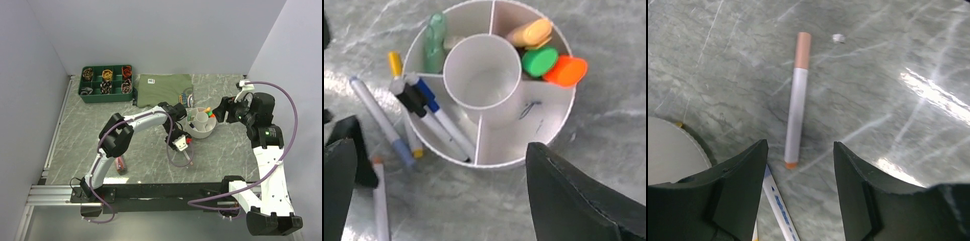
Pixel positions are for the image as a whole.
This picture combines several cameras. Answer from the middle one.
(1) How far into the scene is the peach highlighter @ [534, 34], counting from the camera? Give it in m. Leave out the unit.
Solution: 0.305
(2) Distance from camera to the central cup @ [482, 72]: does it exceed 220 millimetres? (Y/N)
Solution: Y
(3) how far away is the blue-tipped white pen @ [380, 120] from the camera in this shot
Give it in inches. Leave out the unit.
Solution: 17.5
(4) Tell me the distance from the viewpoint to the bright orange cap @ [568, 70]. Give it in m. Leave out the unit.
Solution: 0.316
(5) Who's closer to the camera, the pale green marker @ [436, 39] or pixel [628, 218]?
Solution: pixel [628, 218]
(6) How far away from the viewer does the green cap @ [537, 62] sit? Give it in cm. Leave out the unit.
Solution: 31.6
